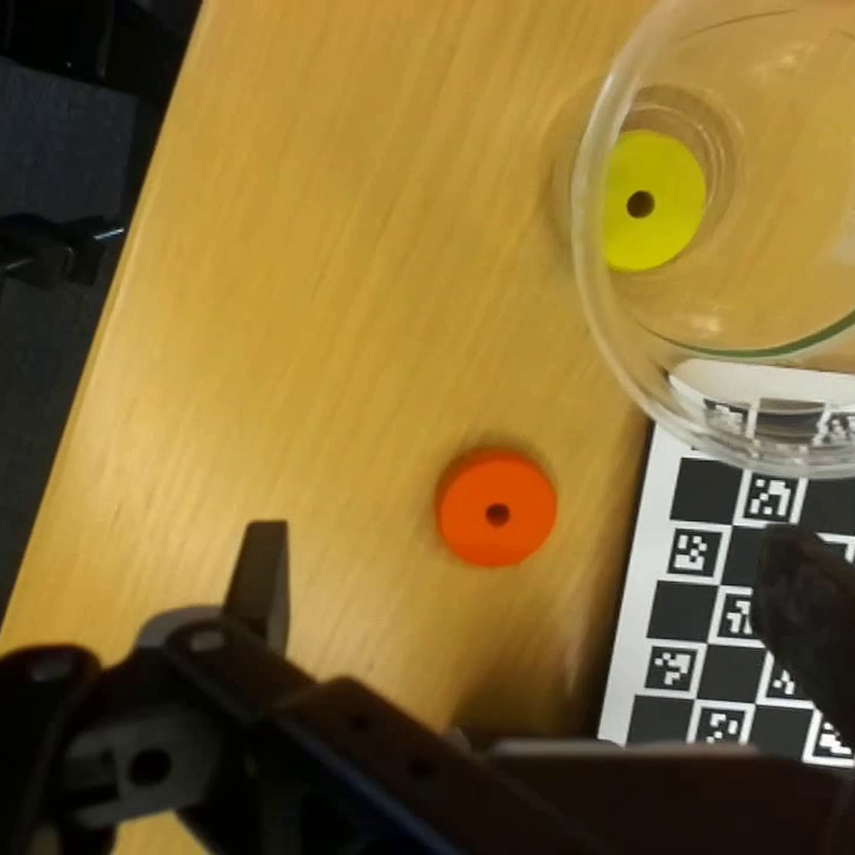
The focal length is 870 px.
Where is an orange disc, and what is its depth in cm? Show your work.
Pixel: (496, 500)
Edge pixels: (436, 508), (556, 508)
Apparent size = 556 - 436 = 120 px
Actual size ≈ 3.7 cm
Depth = focal length · actual size / apparent size = 870 · 3.7 / 120 = 26.8 cm
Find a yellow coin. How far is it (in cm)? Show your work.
Pixel: (656, 176)
Edge pixels: (651, 268), (660, 134)
Apparent size = √((660 - 651)² + (268 - 134)²) = 134 px
Actual size ≈ 3.5 cm
Depth = focal length · actual size / apparent size = 870 · 3.5 / 134 = 22.7 cm
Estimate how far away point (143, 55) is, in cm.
84.5
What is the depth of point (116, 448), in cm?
26.9
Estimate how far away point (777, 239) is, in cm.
25.2
